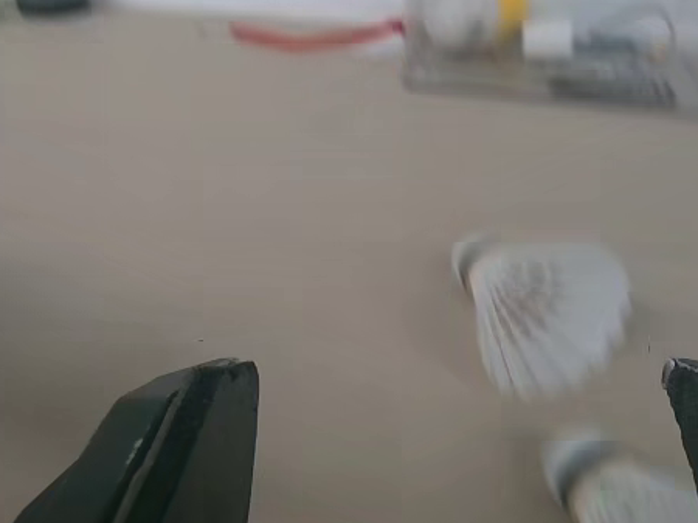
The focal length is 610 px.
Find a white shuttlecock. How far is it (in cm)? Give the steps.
Position in the image: (551, 301)
Opposite edges: (478, 318), (625, 318)
Apparent span = 625 − 478 = 147 px
True span ≈ 5.3 cm
Distance = focal length × true span ÷ apparent span = 610 × 5.3 ÷ 147 = 22.0 cm
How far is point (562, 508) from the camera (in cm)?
16.8
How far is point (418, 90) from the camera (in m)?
0.463
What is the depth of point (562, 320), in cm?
21.0
